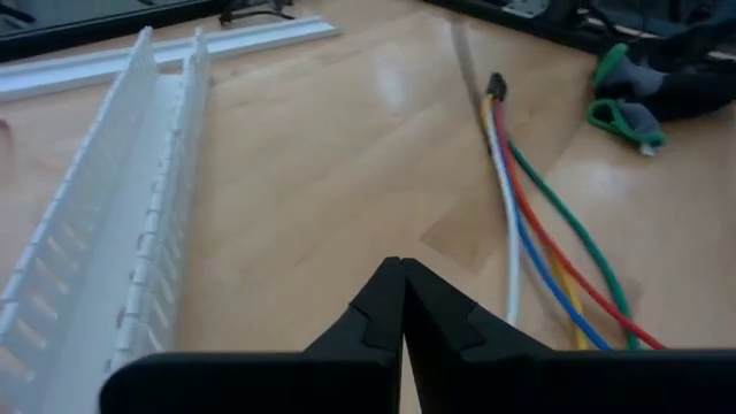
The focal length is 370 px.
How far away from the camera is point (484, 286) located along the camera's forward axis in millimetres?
220

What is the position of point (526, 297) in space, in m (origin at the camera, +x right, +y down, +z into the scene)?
(0.091, 0.051, 0.217)

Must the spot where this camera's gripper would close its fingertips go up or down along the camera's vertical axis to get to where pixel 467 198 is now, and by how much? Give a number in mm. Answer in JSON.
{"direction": "up", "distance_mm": 28}

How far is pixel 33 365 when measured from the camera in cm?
15.6

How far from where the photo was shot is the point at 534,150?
333mm

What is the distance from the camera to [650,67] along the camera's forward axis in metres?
0.41

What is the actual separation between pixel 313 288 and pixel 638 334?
7.06 inches

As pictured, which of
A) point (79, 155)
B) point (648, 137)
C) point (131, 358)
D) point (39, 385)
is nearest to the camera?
point (131, 358)

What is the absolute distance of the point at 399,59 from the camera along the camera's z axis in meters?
0.45

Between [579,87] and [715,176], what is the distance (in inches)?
6.69

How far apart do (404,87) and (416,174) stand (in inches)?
5.76

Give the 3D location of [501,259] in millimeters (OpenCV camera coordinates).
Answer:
(84, 31, 237)

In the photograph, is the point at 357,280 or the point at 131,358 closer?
the point at 131,358

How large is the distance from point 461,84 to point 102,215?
0.36 m

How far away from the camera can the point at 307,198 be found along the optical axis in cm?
26.0

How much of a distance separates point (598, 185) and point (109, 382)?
34.5 centimetres

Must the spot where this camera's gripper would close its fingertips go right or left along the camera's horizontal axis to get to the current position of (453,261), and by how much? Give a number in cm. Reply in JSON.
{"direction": "right", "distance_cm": 4.2}

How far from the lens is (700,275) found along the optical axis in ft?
0.80

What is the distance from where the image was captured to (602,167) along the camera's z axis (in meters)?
0.32

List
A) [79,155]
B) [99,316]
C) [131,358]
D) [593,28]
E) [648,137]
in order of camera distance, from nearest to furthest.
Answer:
[131,358] < [99,316] < [79,155] < [648,137] < [593,28]

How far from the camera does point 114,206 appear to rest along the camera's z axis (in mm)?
239

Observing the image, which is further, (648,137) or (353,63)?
(353,63)

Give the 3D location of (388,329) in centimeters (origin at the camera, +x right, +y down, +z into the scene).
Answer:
(0.3, 2.1, 6.5)

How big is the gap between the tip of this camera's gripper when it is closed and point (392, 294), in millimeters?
30

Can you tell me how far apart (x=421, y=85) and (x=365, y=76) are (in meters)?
0.06

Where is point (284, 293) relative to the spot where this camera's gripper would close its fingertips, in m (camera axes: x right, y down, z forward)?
(-0.057, 0.027, 0.095)

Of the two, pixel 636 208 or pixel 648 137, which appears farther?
pixel 648 137
